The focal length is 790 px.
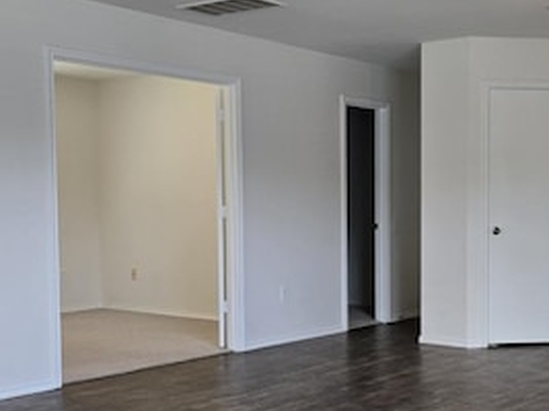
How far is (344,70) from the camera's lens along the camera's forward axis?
282 inches

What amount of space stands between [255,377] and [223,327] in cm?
113

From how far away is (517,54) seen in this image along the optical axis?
19.9 feet

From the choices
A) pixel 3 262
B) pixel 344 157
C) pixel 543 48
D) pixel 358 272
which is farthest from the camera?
pixel 358 272

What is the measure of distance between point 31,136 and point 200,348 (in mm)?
2226

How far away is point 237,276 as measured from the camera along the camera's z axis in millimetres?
6272

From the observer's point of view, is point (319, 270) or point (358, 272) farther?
point (358, 272)

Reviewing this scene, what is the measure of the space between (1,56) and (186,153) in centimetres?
335

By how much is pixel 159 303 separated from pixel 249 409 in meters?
4.18

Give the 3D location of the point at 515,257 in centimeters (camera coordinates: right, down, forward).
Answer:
(192, 42, 612)

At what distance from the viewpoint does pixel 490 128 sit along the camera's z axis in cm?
611

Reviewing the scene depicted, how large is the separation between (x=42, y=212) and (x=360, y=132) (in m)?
4.23

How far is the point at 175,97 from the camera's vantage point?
328 inches

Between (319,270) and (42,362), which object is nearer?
(42,362)

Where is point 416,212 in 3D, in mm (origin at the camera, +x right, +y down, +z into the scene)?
(1428, 73, 7839)

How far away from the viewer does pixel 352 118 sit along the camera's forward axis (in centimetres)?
853

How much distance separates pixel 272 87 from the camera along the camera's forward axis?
6.53m

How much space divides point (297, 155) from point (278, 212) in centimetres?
53

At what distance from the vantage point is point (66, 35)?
527 cm

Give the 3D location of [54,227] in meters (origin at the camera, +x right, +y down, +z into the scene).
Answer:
(-1.35, 0.14, 5.25)

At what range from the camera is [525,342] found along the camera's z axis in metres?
6.09

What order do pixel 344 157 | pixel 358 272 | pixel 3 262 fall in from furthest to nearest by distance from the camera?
pixel 358 272, pixel 344 157, pixel 3 262

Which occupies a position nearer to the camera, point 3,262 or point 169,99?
point 3,262
